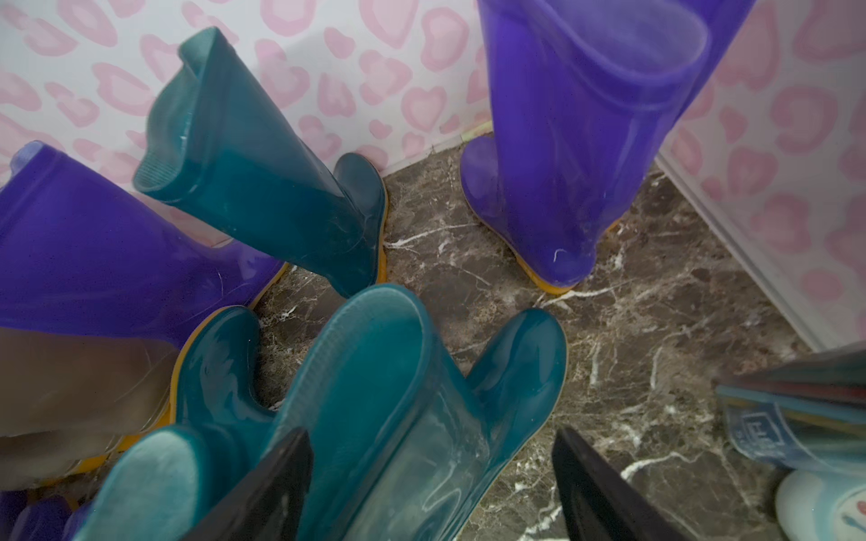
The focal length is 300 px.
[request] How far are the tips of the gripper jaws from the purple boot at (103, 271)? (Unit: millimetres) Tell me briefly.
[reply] My estimate: 395 mm.
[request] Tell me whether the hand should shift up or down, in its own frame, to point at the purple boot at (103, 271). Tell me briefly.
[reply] Move the gripper down.
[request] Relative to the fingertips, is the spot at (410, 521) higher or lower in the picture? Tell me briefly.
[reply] In the picture, the spot at (410, 521) appears lower than the fingertips.
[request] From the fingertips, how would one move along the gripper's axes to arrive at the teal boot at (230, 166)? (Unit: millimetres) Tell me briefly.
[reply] Head 141 mm left, 55 mm up and 156 mm forward.
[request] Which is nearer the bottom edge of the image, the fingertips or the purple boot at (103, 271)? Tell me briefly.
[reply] The fingertips are closer to the bottom edge than the purple boot at (103, 271).
